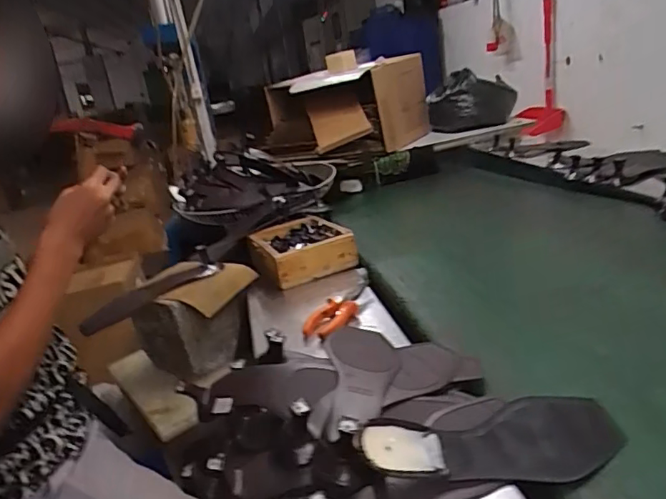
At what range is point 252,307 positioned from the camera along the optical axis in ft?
3.045

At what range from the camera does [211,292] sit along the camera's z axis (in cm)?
89.6

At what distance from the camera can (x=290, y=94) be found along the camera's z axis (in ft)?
6.062

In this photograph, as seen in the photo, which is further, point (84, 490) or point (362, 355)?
point (84, 490)

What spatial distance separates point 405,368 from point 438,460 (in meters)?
0.143

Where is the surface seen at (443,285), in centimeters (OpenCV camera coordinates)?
(17.3, 5.7, 84.6)

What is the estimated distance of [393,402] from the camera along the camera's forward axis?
529 mm

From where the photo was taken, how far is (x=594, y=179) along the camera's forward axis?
47.00 inches

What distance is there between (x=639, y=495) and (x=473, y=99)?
1.639m

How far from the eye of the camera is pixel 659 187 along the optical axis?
1.086 m

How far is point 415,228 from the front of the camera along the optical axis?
1278 mm

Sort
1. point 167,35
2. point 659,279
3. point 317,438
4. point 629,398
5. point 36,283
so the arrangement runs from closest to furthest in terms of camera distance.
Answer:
point 317,438 < point 629,398 < point 36,283 < point 659,279 < point 167,35

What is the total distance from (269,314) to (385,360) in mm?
338

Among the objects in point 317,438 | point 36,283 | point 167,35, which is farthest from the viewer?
point 167,35

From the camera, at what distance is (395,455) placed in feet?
1.441

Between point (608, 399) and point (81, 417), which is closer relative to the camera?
point (608, 399)

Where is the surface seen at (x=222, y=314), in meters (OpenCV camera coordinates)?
(-0.192, 0.112, 0.914)

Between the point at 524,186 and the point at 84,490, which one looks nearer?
the point at 84,490

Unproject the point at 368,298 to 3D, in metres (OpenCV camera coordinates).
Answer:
(0.055, 0.075, 0.824)

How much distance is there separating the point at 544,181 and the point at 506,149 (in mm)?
307

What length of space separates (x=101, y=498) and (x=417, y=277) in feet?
1.902

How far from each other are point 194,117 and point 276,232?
954 millimetres

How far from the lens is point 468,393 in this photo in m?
0.559
